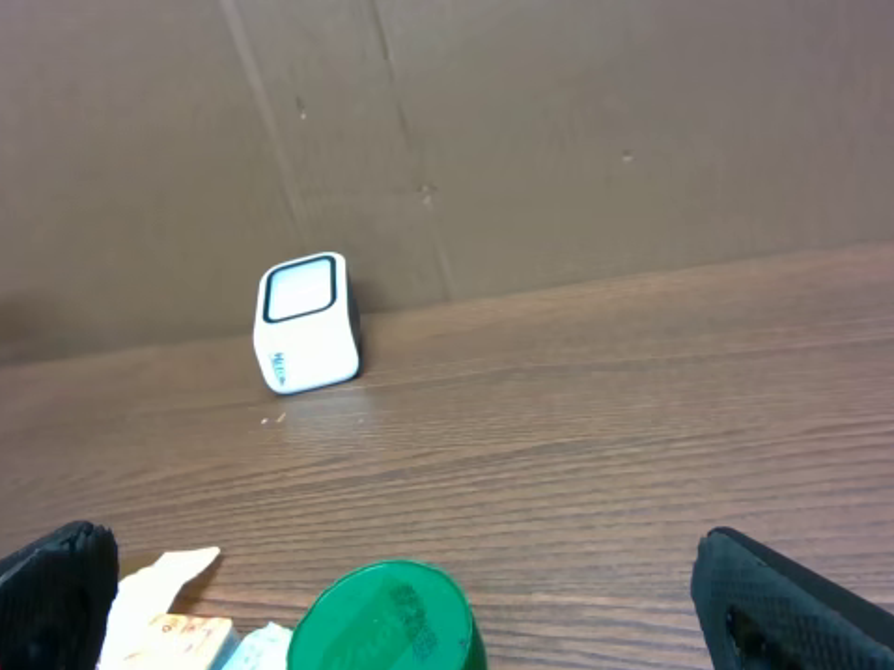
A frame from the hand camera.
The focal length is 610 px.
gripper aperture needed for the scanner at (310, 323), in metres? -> 0.095 m
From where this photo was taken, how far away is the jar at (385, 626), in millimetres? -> 209 mm
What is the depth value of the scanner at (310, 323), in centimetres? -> 53.5 cm
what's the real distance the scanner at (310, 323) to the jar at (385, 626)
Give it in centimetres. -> 35.3 cm
